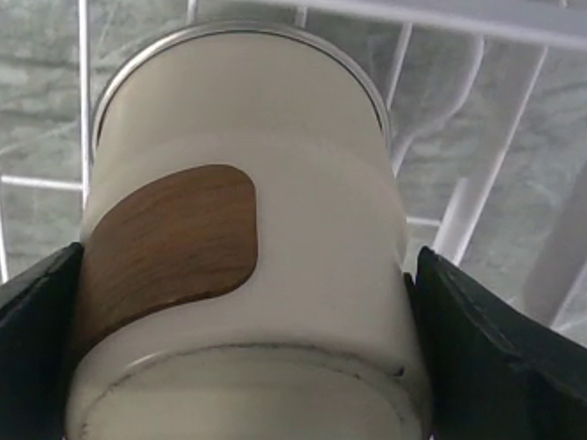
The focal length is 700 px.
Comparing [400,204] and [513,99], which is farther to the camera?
[513,99]

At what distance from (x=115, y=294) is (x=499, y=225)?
19.0 centimetres

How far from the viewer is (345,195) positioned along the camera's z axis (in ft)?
0.416

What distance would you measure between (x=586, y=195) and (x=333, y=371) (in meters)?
0.056

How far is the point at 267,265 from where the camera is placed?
10.9 centimetres

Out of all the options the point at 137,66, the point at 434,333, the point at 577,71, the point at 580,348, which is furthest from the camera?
the point at 577,71

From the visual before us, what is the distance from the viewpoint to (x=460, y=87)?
23.0cm

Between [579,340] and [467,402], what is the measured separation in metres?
0.227

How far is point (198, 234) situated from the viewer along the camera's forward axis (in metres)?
0.113

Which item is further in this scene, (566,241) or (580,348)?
(566,241)

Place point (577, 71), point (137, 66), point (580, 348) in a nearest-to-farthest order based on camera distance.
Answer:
point (580, 348), point (137, 66), point (577, 71)

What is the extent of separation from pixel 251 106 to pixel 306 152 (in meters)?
0.015

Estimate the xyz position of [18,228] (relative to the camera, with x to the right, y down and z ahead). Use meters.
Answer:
(-0.106, 0.003, 0.265)

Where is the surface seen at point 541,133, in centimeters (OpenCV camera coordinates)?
(8.6, -3.0, 24.3)

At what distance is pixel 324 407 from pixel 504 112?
154 millimetres

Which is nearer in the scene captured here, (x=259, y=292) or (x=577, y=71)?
(x=259, y=292)

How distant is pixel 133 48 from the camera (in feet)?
0.717

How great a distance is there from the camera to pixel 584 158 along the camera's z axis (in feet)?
0.820

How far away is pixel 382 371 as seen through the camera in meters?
0.109

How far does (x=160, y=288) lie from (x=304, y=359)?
0.025 meters

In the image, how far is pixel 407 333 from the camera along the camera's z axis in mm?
116

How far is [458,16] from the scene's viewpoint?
0.333 ft

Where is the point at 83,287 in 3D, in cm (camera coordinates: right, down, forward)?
(-3.7, 1.2, 12.1)
